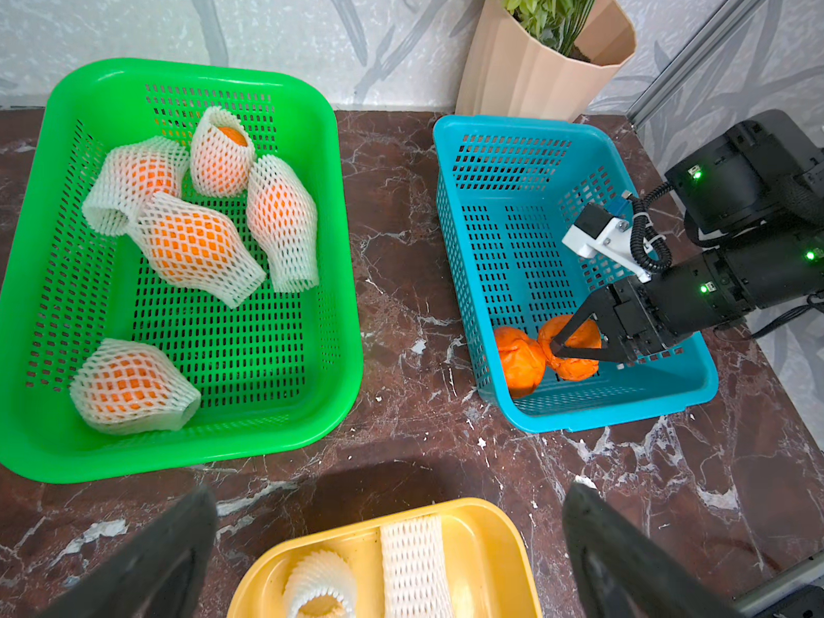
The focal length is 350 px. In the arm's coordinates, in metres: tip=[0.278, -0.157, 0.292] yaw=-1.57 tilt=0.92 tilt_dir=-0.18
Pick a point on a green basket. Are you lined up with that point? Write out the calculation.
Green basket: at (162, 460)
Where the gripper would land, going straight down: (320, 486)
Gap right in the image ≈ -0.116 m
Gap up in the image ≈ 0.017 m
Image right, in the arm's axes = (cos(yaw), sin(yaw)) = (cos(-1.57), sin(-1.57)) = (0.001, -1.000)
Image up, in the arm's axes = (-sin(yaw), cos(yaw)) = (1.000, 0.001)
Move = gap right × image right + gap up × image up = -0.116 × (0.001, -1.000) + 0.017 × (1.000, 0.001) = (0.017, 0.116) m
Target = tip + move = (0.278, -0.157) + (0.017, 0.116) = (0.295, -0.041) m
Distance to move = √(0.017² + 0.116²) = 0.117 m
Lined up (within 0.02 m)? 0.117 ≥ 0.02, so no
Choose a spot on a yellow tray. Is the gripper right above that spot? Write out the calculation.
Yellow tray: at (498, 534)
Where the gripper would land, going straight down: (320, 486)
Gap right in the image ≈ 0.162 m
Gap up in the image ≈ -0.038 m
Image right, in the arm's axes = (cos(yaw), sin(yaw)) = (cos(-1.57), sin(-1.57)) = (0.001, -1.000)
Image up, in the arm's axes = (-sin(yaw), cos(yaw)) = (1.000, 0.001)
Move = gap right × image right + gap up × image up = 0.162 × (0.001, -1.000) + (-0.038) × (1.000, 0.001) = (-0.038, -0.162) m
Target = tip + move = (0.278, -0.157) + (-0.038, -0.162) = (0.240, -0.319) m
Distance to move = √((-0.038)² + (-0.162)²) = 0.166 m
Lined up (within 0.02 m)? 0.166 ≥ 0.02, so no
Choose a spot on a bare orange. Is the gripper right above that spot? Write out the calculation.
Bare orange: at (570, 348)
Where the gripper would land, going straight down: (320, 486)
Gap right in the image ≈ 0.243 m
Gap up in the image ≈ 0.121 m
Image right, in the arm's axes = (cos(yaw), sin(yaw)) = (cos(-1.57), sin(-1.57)) = (0.001, -1.000)
Image up, in the arm's axes = (-sin(yaw), cos(yaw)) = (1.000, 0.001)
Move = gap right × image right + gap up × image up = 0.243 × (0.001, -1.000) + 0.121 × (1.000, 0.001) = (0.121, -0.243) m
Target = tip + move = (0.278, -0.157) + (0.121, -0.243) = (0.399, -0.400) m
Distance to move = √(0.121² + (-0.243)²) = 0.271 m
Lined up (within 0.02 m)? 0.271 ≥ 0.02, so no
